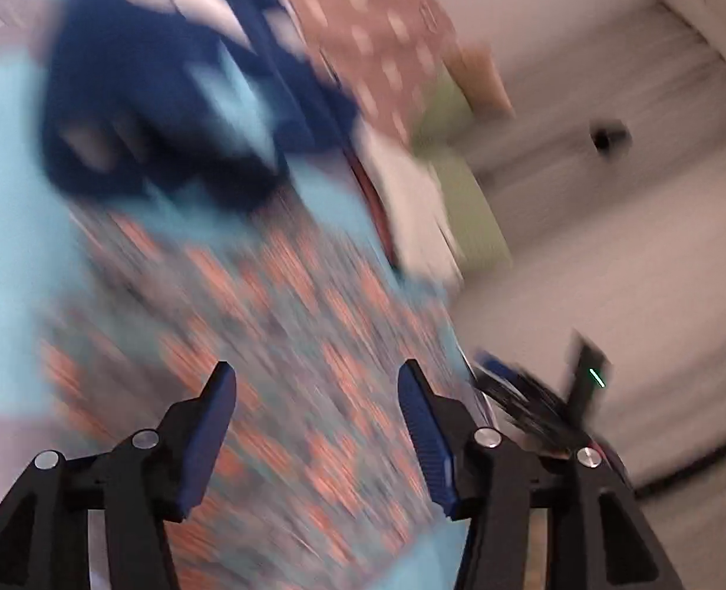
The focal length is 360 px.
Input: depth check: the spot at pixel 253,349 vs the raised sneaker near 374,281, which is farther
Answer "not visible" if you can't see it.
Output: not visible
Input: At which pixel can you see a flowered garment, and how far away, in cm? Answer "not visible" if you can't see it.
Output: 277,340, 26.2 centimeters
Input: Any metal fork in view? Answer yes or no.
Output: No.
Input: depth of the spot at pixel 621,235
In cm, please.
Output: 117.2 centimeters.
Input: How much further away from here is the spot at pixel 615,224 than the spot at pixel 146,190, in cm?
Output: 100.0 centimeters.
